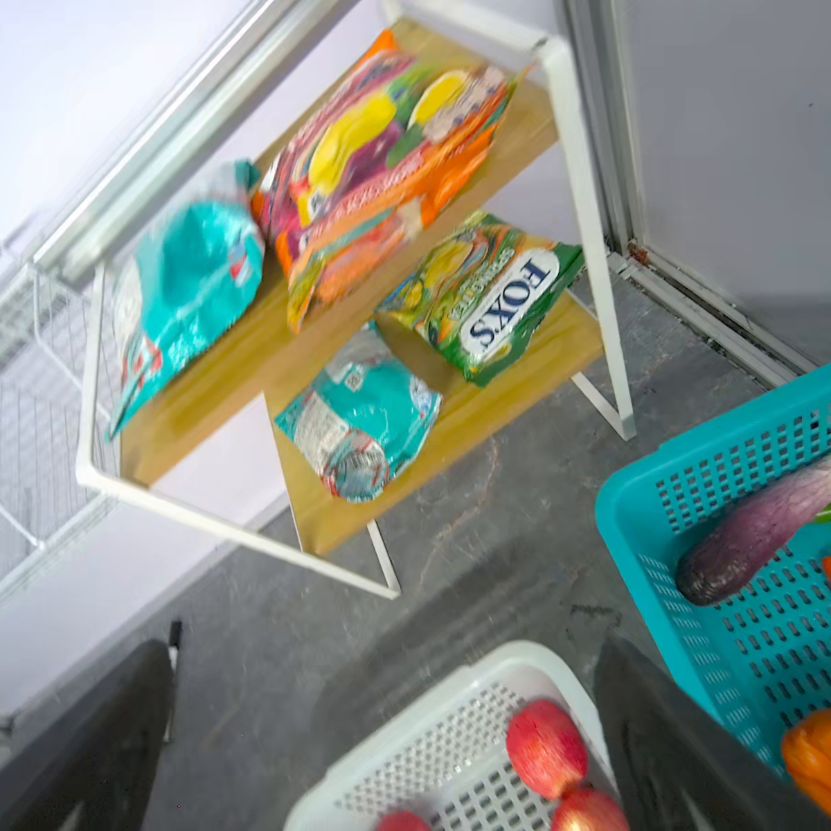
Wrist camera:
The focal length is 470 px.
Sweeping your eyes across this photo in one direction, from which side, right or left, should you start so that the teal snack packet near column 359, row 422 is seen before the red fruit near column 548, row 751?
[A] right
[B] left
[B]

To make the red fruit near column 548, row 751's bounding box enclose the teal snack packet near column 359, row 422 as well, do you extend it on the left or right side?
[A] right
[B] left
[B]

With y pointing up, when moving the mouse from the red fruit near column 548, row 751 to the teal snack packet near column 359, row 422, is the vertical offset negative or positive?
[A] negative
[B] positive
[B]

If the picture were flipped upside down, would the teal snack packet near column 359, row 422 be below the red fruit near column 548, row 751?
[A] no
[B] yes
[B]

